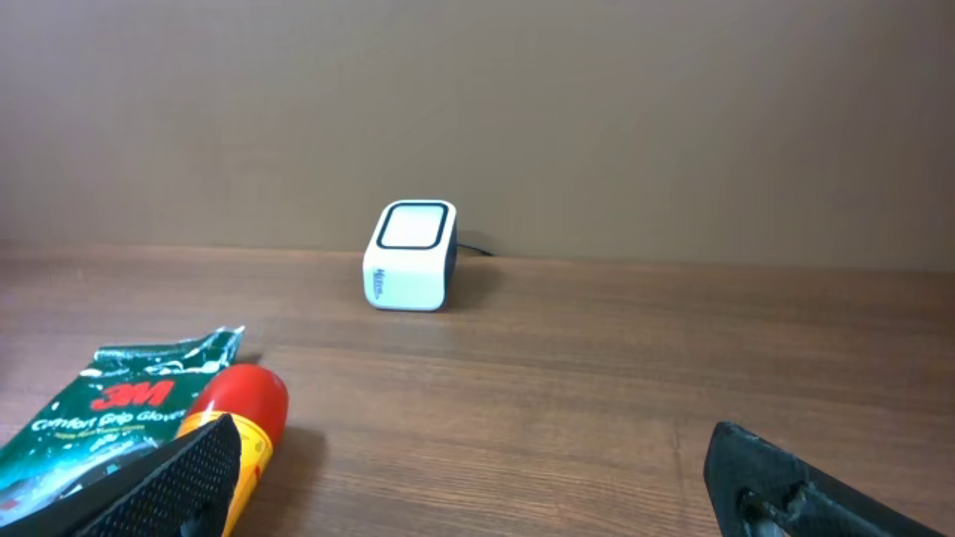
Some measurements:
- Splitting the image with a vertical line between the bottle located at x=246, y=393 and the white barcode scanner, is the white barcode scanner in the left or right part?
- right
- If a curtain were drawn across the photo starting from the left edge, would the bottle located at x=246, y=393 be hidden before the centre is?
- yes
